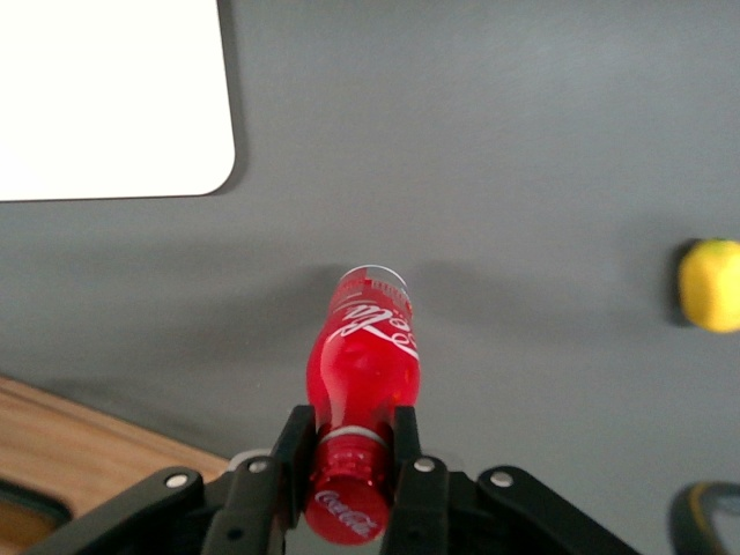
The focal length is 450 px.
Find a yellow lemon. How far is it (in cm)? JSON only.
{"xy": [710, 266], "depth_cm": 35.0}
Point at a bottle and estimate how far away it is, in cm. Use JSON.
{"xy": [363, 361], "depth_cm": 17.4}
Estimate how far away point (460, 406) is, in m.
0.433
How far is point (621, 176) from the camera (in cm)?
36.4
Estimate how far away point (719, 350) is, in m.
0.416
